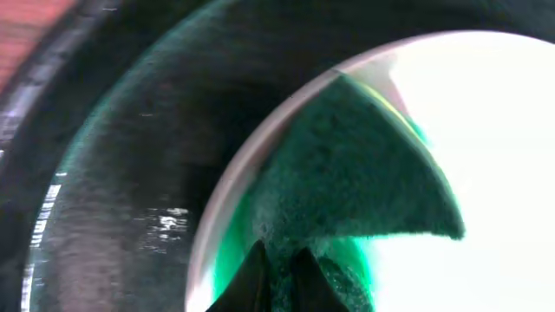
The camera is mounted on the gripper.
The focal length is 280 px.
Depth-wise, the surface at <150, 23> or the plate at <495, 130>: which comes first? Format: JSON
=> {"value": "surface at <150, 23>"}
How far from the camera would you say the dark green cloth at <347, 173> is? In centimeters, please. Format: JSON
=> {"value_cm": 11}
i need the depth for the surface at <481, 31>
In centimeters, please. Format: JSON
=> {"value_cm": 11}
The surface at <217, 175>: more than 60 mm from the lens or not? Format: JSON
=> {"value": true}
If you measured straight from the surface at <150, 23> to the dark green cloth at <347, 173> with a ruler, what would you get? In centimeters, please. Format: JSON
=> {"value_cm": 9}
